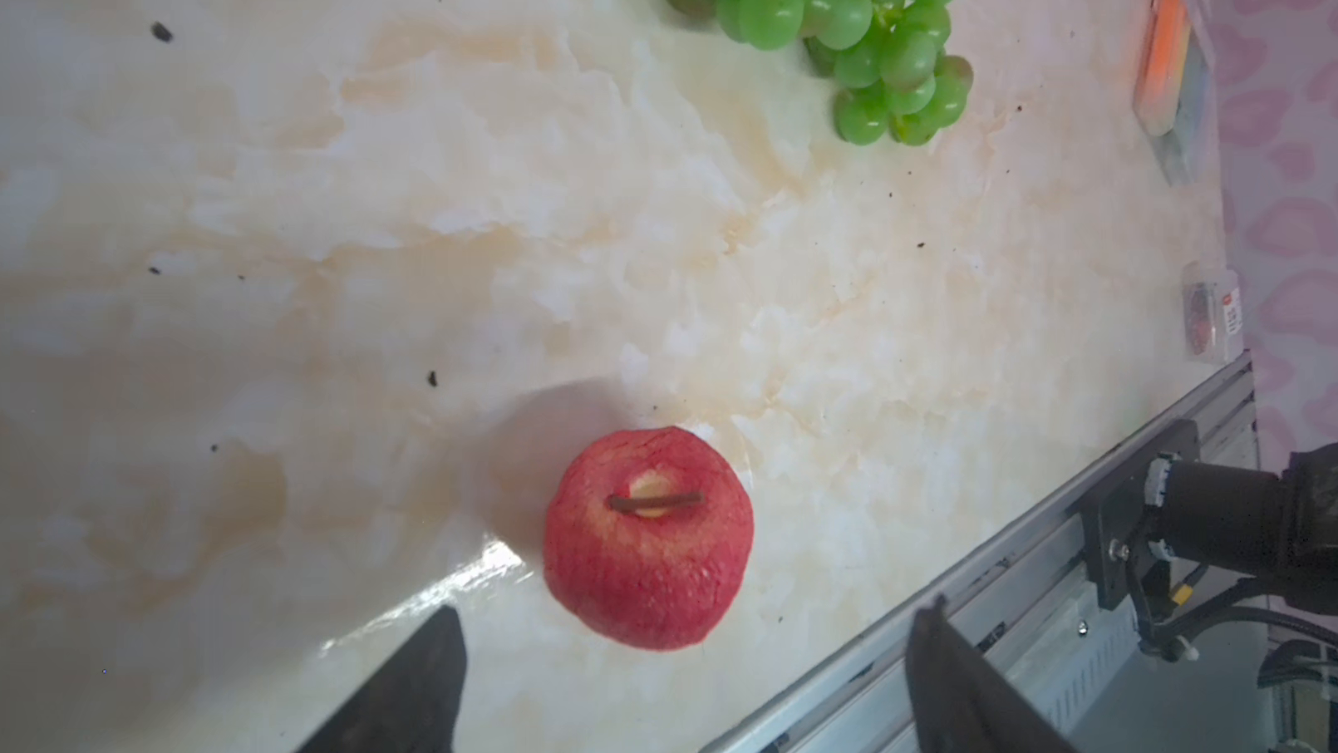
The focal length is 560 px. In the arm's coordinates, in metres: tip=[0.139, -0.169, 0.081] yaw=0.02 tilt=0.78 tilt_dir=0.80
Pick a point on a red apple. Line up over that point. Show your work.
Red apple: pixel (648, 514)
Spot straight below the gripper: (583, 575)
Offset right in the image ≈ 0.014 m
Offset up in the image ≈ 0.011 m
Image right, in the arm's axes = (cos(yaw), sin(yaw)) = (cos(0.02), sin(0.02)) = (1.000, 0.020)
Image up, in the arm's axes = (-sin(yaw), cos(yaw)) = (-0.020, 1.000)
Move = offset right × image right + offset up × image up = 0.014 × (1.000, 0.020) + 0.011 × (-0.020, 1.000) = (0.014, 0.011) m
Goal = tip + move = (0.139, -0.169) + (0.014, 0.011) = (0.153, -0.158) m
Length of the move = √(0.014² + 0.011²) = 0.018 m
Already lined up (within 0.02 m)? 0.018 < 0.02, so yes
